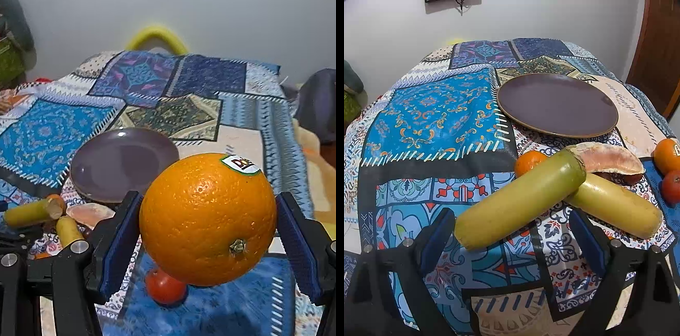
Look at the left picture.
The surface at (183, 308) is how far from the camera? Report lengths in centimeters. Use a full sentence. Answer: Measured from the camera, the surface at (183, 308) is 28 cm away.
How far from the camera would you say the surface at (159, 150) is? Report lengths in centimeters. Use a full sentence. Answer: In camera coordinates, the surface at (159, 150) has a depth of 47 cm.
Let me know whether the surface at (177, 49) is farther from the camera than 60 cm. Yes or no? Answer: Yes.
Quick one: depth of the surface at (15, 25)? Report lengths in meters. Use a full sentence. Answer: The distance from the camera to the surface at (15, 25) is 1.25 m.
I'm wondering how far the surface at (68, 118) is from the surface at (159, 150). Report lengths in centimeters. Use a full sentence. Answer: The distance from the surface at (159, 150) to the surface at (68, 118) is 26 cm.
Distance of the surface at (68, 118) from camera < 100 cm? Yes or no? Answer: Yes.
